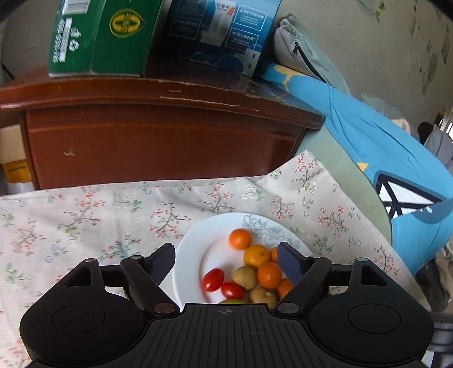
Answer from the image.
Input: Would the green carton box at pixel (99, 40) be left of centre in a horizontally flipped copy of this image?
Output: no
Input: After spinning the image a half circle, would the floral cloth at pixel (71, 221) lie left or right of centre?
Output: right
